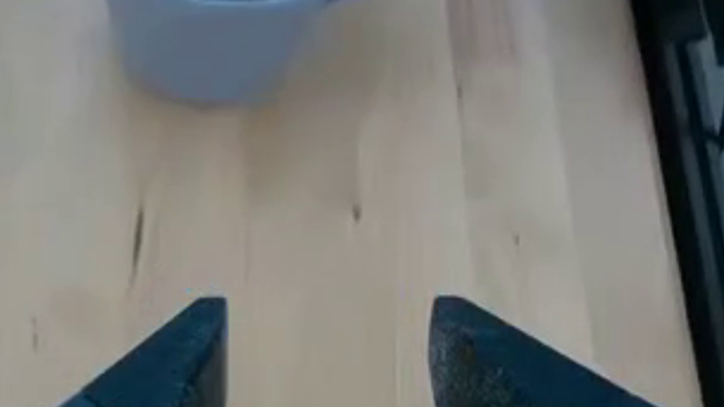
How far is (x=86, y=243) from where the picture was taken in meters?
0.28

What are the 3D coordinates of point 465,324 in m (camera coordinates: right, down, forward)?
(0.012, 0.015, 0.098)

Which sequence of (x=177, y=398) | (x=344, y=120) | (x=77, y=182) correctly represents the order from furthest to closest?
(x=344, y=120), (x=77, y=182), (x=177, y=398)

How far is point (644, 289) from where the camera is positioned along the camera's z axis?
351 mm

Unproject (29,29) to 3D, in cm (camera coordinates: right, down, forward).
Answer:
(-13.6, -7.1, 29.8)

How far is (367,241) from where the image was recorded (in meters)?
0.32

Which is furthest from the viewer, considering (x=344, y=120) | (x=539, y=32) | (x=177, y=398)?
(x=539, y=32)

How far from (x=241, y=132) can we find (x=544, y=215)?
0.14 meters

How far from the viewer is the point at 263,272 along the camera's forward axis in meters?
0.30

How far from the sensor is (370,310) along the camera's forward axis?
311 millimetres

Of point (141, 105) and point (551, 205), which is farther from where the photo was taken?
point (551, 205)

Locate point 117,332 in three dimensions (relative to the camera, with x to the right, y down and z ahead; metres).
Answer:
(-0.092, 0.048, 0.280)

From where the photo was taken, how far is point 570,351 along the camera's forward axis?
33.3 centimetres

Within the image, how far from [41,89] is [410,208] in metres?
0.16

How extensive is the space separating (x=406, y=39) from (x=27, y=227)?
0.18 m

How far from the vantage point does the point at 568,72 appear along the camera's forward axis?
1.212 feet

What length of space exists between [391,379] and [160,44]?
15.5cm

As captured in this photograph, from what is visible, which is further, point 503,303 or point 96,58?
point 503,303

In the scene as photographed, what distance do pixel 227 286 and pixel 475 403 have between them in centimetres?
21.5

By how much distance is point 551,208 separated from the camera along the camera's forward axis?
1.141 feet

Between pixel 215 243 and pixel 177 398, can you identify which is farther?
pixel 215 243

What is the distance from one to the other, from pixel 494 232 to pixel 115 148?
161mm

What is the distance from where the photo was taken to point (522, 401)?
79 mm
